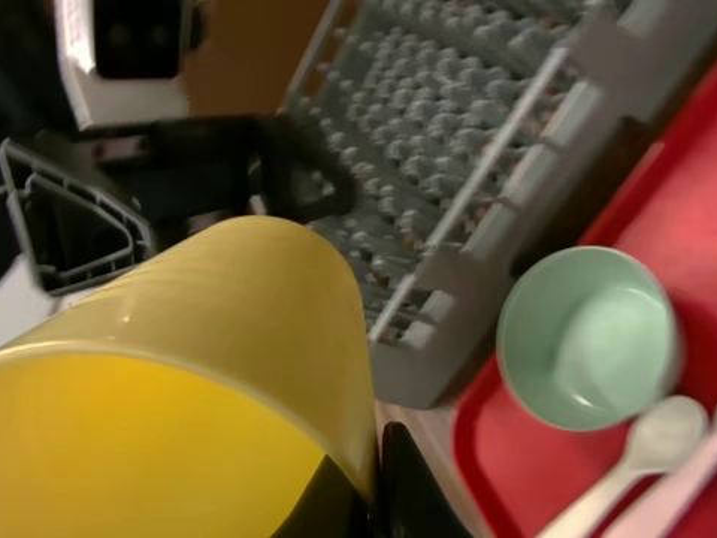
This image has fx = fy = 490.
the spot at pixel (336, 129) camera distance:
707 millimetres
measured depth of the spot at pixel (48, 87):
257 millimetres
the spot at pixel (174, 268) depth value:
93 millimetres
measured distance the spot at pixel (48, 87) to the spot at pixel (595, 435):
392 millimetres
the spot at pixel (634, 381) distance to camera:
311 millimetres
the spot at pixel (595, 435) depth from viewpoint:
325 millimetres
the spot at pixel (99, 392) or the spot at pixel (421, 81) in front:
the spot at pixel (99, 392)
